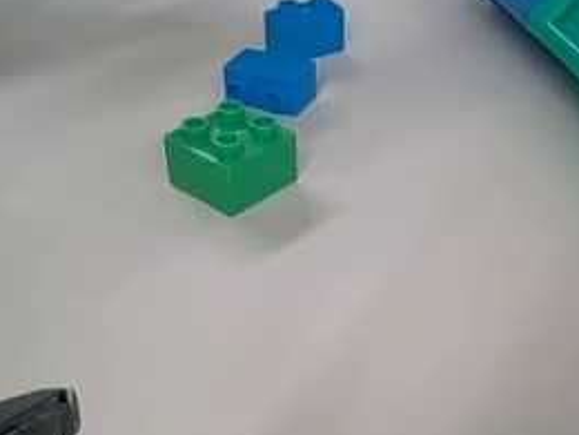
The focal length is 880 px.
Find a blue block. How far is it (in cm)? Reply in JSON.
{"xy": [270, 81], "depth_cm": 32.7}
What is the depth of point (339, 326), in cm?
24.9
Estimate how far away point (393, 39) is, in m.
0.386
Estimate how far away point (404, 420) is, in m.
0.221
